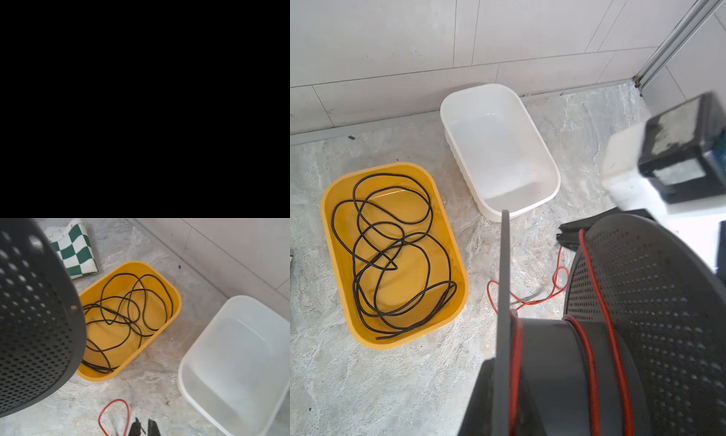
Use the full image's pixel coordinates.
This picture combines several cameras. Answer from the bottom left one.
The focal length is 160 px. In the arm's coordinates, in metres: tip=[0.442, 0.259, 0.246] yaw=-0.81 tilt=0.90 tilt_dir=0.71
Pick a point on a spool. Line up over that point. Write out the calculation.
Spool: pixel (0, 299)
Spot straight below the gripper: (136, 423)
Offset right in the picture ≈ -0.059 m
Offset up in the picture ≈ 0.048 m
Picture right, in the arm's axes = (cos(yaw), sin(yaw)) = (cos(-0.81), sin(-0.81)) = (0.689, -0.724)
Picture up, in the arm's axes = (-sin(yaw), cos(yaw)) = (0.724, 0.689)
Move = offset right · picture right + offset up · picture up = -0.059 · (0.689, -0.724) + 0.048 · (0.724, 0.689) = (-0.006, 0.076) m
New position = tip + move = (0.442, 0.259) + (-0.006, 0.076) = (0.436, 0.335) m
Distance to move = √((-0.006)² + 0.076²) = 0.076 m
Already lined up (within 0.02 m)? 0.076 ≥ 0.02, so no
